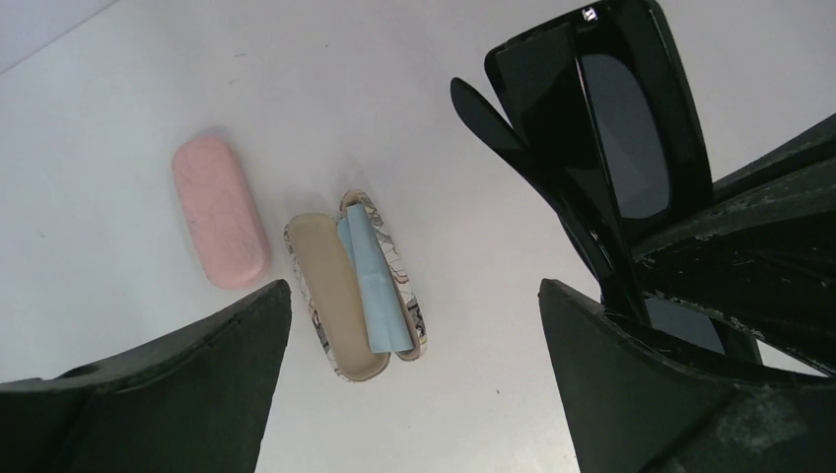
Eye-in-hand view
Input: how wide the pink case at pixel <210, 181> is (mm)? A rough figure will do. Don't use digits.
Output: Sixty-three millimetres.
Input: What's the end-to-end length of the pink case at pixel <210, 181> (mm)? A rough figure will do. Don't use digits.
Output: One hundred fifty-six millimetres.
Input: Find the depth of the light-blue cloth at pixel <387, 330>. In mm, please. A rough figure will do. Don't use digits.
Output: Three hundred eighty millimetres.
